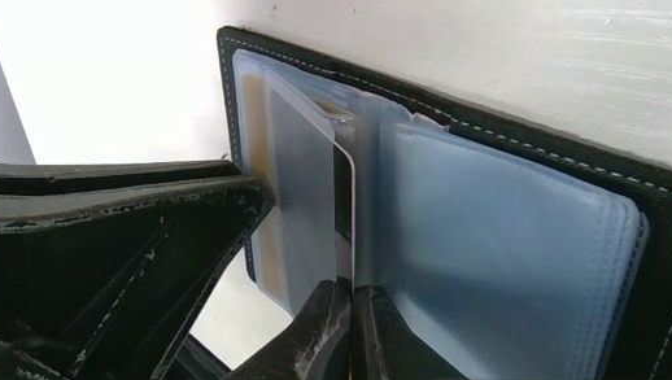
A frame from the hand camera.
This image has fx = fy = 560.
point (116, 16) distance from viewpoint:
0.272 m
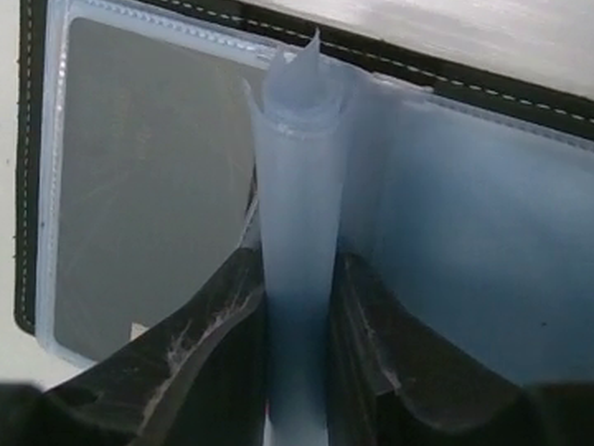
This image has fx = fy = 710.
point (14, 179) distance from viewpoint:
0.196 m
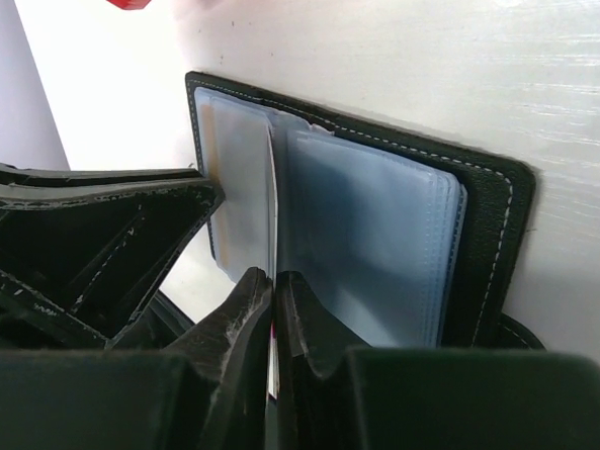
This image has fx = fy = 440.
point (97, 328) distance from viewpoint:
0.165 m
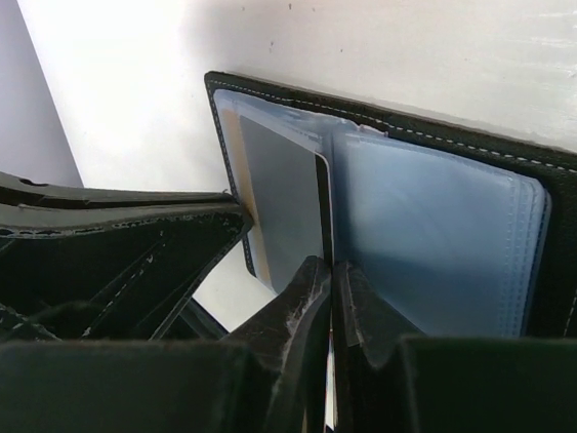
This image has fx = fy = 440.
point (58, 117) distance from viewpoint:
0.547 m
